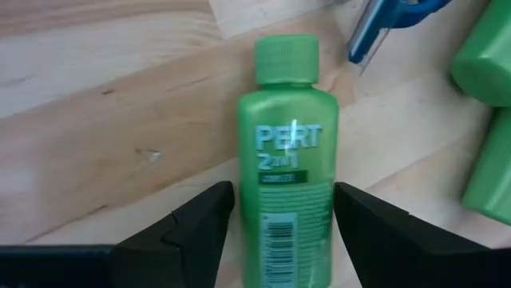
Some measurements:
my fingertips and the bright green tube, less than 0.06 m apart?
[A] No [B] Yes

B

